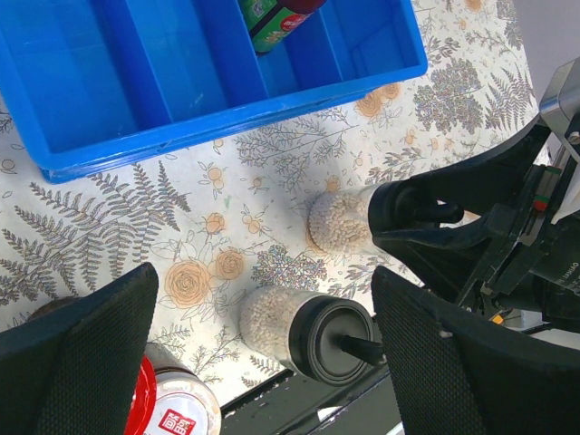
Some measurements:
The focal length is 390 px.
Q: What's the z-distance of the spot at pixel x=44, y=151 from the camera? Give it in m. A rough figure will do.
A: 0.21
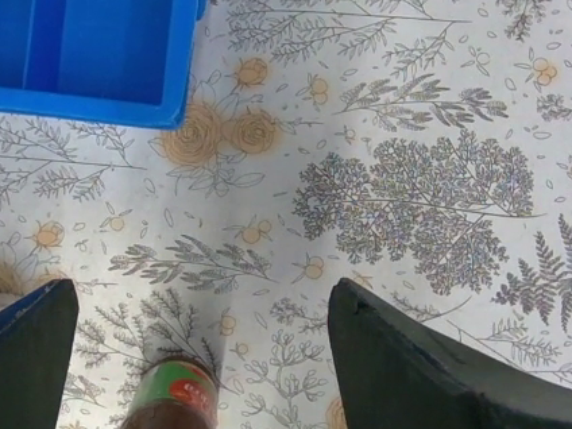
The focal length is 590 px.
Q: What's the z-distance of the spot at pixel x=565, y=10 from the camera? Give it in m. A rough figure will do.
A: 0.40
